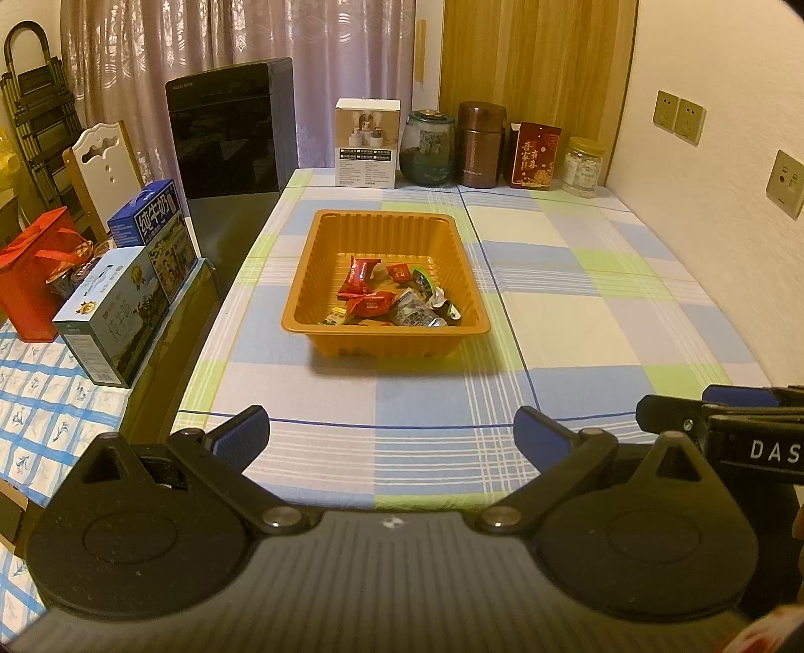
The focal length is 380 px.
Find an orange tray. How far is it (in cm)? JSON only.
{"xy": [425, 241], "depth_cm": 58.3}
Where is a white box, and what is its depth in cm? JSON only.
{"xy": [367, 125], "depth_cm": 69.7}
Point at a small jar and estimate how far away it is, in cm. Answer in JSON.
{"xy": [584, 152], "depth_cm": 76.5}
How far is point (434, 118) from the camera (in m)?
0.73
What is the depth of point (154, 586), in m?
0.04
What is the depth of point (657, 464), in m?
0.07
